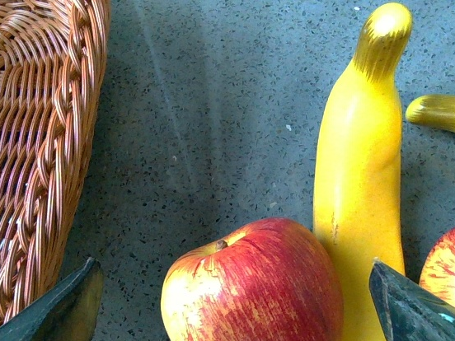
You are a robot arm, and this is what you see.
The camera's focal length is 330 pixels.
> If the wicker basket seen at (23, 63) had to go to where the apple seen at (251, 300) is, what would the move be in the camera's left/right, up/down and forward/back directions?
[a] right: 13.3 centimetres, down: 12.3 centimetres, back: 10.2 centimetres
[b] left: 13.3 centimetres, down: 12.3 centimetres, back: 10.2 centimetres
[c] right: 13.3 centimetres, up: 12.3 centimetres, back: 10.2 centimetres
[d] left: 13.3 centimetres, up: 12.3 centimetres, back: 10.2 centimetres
a
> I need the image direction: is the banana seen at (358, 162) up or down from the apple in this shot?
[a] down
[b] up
b
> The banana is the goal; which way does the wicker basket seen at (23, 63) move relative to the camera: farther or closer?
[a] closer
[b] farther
a
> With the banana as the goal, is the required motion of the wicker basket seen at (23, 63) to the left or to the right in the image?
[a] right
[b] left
a
